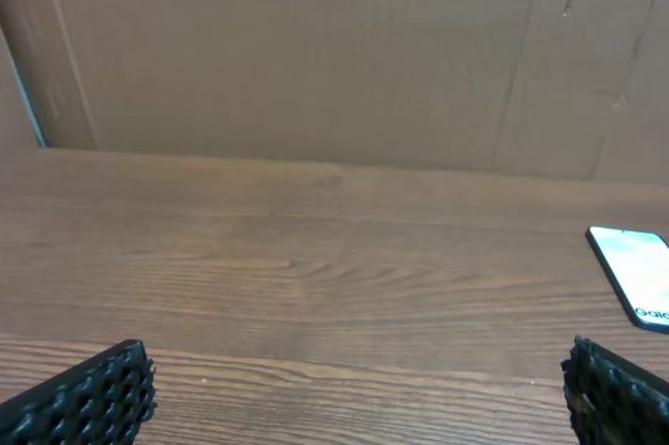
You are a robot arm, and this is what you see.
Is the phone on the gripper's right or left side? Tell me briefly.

Easy: right.

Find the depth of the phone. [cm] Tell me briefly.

About 35.7 cm.

